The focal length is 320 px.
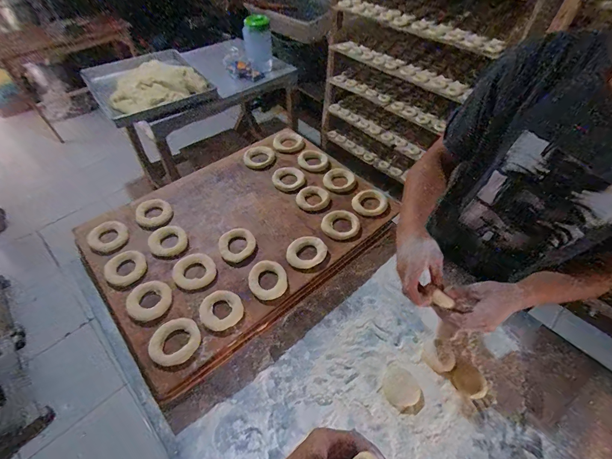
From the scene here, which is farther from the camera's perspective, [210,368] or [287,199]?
[287,199]

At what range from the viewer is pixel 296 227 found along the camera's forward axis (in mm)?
697

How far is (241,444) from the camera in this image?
0.49 metres

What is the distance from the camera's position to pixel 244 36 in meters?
1.59

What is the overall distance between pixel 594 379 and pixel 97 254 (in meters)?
0.94

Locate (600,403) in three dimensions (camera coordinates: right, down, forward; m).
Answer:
(0.481, 0.285, 0.520)

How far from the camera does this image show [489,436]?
495 mm

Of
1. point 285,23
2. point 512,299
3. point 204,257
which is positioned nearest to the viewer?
point 512,299

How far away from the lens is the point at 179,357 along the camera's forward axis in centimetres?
51.7

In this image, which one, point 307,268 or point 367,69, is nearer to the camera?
point 307,268

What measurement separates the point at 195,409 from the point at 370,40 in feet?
6.16

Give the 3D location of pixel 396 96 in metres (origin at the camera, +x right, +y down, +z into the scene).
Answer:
(0.465, -0.685, 1.637)

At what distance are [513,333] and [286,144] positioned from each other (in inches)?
26.87

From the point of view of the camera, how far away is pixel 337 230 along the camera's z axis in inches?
26.61

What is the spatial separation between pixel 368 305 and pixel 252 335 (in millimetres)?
231

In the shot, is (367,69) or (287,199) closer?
(287,199)

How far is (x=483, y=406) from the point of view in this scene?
20.54 inches

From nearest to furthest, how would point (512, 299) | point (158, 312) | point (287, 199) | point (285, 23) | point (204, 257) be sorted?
point (512, 299) < point (158, 312) < point (204, 257) < point (287, 199) < point (285, 23)

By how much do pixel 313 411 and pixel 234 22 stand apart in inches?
64.21

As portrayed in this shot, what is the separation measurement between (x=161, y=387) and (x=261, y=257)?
0.894 ft

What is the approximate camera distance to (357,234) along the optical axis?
678 mm

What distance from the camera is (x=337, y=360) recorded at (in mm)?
569

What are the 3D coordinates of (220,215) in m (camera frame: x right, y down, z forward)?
(-0.195, -0.033, 0.726)
